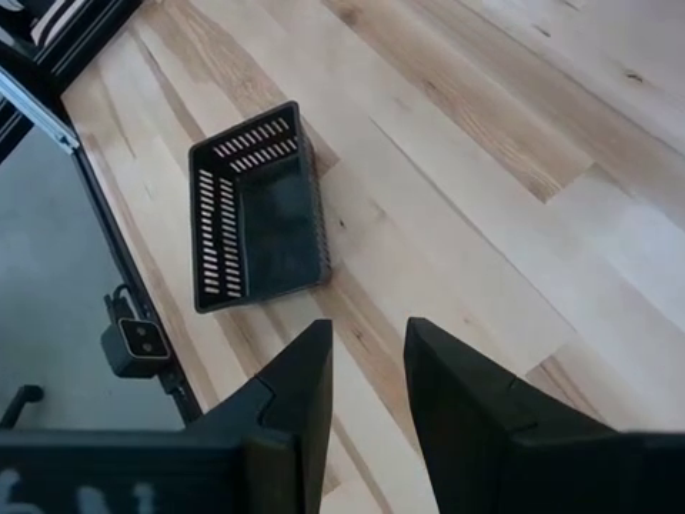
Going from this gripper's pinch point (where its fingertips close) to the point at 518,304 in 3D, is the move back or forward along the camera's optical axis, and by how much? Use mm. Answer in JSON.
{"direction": "forward", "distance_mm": 210}

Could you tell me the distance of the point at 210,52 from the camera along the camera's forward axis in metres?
0.52

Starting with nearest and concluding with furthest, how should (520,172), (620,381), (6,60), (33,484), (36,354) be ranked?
(33,484)
(620,381)
(520,172)
(6,60)
(36,354)

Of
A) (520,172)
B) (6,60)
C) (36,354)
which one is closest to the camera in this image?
(520,172)

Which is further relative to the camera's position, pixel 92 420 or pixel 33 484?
pixel 92 420

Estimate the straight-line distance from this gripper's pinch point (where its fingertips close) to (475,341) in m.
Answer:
0.23

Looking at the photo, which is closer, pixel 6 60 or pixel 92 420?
pixel 6 60

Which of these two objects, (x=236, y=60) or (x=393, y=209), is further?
(x=236, y=60)

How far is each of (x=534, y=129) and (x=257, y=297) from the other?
0.25m

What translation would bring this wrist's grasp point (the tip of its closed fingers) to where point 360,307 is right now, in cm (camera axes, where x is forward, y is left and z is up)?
(25.8, -0.7, -2.1)

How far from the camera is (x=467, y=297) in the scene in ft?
1.10

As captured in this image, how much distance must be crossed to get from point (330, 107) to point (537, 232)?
0.712 ft

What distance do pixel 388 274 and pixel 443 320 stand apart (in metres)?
0.06

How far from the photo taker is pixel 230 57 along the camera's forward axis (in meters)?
0.51

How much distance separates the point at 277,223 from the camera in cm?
42.1

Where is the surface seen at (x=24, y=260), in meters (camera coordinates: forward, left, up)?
(1.995, 1.415, -0.016)

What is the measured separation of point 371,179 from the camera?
15.47 inches

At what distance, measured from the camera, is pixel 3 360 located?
1.88m

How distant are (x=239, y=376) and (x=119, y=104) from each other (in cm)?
39.2

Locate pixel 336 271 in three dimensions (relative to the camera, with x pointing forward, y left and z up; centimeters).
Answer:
(38.4, 0.6, -1.3)

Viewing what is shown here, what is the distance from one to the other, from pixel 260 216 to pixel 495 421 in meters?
0.39

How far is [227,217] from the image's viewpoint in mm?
433

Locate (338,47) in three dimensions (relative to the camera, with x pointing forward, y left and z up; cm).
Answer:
(44.5, 0.4, 20.1)

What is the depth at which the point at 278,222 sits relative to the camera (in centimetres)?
42.1

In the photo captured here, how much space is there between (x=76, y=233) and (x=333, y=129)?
1.83 meters

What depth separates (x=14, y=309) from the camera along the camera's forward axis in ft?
6.35

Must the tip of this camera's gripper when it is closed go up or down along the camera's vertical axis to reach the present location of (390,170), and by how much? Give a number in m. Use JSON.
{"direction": "up", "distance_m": 0.091}
